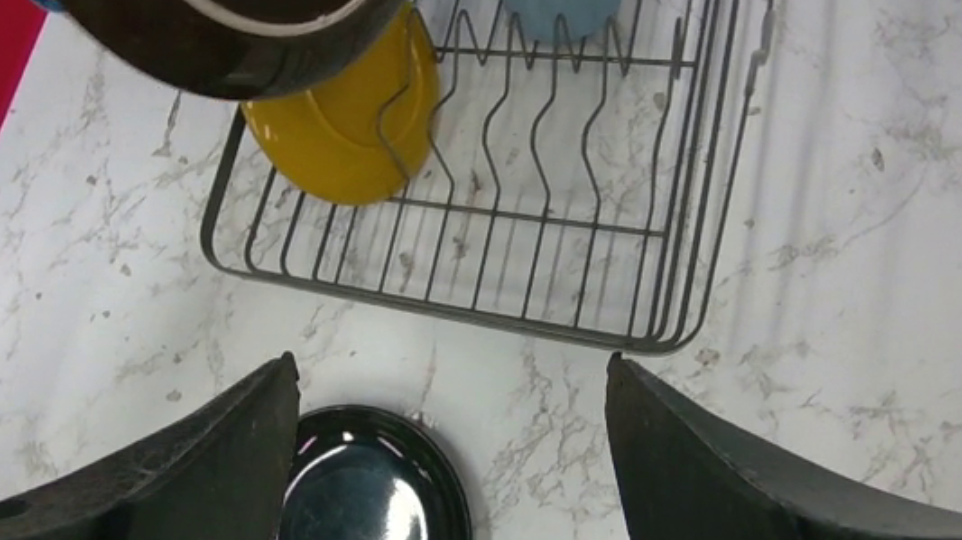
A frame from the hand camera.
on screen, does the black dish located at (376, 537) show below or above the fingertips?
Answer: Below
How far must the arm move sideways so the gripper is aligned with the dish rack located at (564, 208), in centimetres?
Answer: 7 centimetres to the right
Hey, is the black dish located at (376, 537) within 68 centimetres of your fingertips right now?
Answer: Yes
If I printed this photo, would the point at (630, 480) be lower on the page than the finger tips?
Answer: Yes
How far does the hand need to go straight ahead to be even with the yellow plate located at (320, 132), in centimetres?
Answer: 23 centimetres
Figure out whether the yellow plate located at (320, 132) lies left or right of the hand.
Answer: Left
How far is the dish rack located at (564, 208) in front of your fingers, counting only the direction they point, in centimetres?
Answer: 24 centimetres
